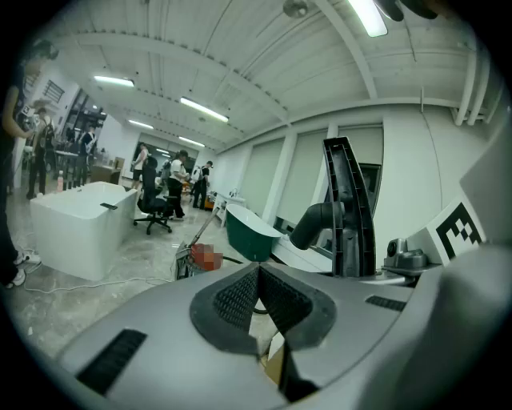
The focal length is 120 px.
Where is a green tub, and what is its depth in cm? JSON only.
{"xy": [250, 235], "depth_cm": 177.1}
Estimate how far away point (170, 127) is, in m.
4.007
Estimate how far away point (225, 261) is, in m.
1.569
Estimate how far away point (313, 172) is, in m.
1.963
